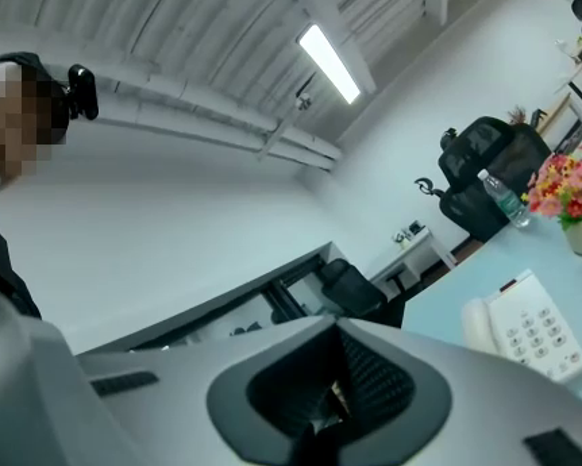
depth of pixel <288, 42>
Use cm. 165 cm.
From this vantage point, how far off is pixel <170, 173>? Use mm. 1756 mm.
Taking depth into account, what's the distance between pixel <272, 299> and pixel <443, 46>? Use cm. 438 cm.
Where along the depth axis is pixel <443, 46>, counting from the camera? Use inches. 73 in.
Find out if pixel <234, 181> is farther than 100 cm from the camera Yes.
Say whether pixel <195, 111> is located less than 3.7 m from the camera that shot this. Yes.
